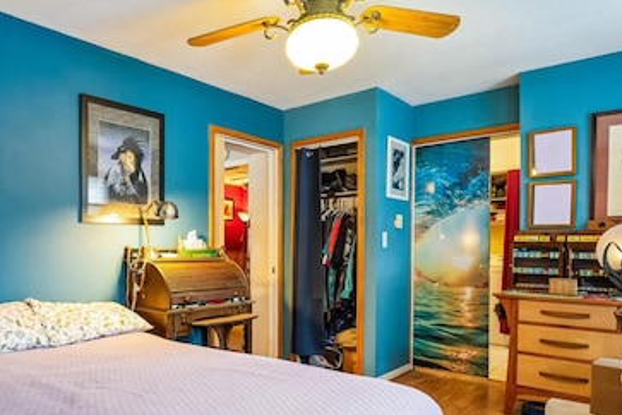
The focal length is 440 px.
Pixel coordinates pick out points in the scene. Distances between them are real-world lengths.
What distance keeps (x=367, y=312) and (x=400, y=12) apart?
241cm

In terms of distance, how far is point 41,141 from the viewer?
7.79 ft

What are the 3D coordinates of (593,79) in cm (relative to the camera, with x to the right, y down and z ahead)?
(187, -85, 349)

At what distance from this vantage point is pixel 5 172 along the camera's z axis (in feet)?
7.18

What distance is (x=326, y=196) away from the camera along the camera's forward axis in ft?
15.1

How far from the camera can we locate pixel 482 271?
14.2 ft

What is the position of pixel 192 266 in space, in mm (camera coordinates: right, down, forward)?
(-790, 391, 2808)

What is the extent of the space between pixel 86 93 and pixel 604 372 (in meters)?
3.44

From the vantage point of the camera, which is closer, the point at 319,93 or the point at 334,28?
the point at 334,28

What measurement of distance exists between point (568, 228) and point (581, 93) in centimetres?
94

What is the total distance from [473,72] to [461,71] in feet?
0.38

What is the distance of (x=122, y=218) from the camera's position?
9.05 feet

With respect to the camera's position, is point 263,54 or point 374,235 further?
point 374,235

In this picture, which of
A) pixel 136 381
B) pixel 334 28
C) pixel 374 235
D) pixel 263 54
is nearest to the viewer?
pixel 136 381

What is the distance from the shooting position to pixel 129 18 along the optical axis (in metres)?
2.46

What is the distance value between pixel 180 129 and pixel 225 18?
98cm

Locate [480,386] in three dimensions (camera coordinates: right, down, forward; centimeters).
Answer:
(137, 151, 392)

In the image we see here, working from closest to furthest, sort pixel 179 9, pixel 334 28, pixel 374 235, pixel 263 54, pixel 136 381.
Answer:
pixel 136 381 → pixel 334 28 → pixel 179 9 → pixel 263 54 → pixel 374 235

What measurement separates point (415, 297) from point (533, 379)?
4.64 ft

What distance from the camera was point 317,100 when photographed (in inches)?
163

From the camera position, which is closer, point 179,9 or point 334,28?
point 334,28

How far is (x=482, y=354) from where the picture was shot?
4214 mm

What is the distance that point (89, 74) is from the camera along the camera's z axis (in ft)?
8.72
